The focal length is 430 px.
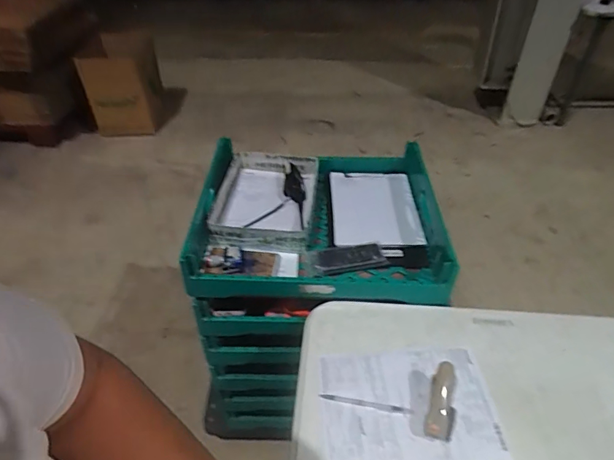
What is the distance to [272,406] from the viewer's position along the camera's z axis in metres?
1.238

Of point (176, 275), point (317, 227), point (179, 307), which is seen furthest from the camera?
point (176, 275)

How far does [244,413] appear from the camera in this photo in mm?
1279

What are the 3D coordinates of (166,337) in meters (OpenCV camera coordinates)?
(-0.589, 0.448, 1.812)

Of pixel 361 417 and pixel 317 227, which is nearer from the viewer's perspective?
pixel 361 417

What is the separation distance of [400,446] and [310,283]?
0.343 meters

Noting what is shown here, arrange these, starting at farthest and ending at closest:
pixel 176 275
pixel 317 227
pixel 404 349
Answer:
pixel 176 275
pixel 317 227
pixel 404 349

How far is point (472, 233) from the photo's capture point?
7.456ft

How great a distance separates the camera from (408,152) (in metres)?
1.215

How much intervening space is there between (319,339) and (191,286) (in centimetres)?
28.8

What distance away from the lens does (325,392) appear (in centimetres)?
76.5

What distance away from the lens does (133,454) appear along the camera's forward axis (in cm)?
36.1

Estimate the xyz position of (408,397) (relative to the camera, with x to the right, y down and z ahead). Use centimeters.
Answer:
(17.8, 29.4, 76.0)

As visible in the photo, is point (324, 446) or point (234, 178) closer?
point (324, 446)

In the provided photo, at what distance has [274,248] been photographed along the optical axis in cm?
99.5

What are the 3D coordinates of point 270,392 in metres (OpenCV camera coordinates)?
(-0.100, 0.446, 1.190)

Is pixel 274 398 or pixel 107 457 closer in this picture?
pixel 107 457

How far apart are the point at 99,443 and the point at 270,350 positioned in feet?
2.321

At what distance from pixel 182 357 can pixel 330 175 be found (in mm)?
1079

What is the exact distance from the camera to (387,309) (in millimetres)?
916

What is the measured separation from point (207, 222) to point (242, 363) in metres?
0.373

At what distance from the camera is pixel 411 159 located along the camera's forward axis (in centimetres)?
122.5

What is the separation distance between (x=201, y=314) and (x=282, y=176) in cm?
45.1
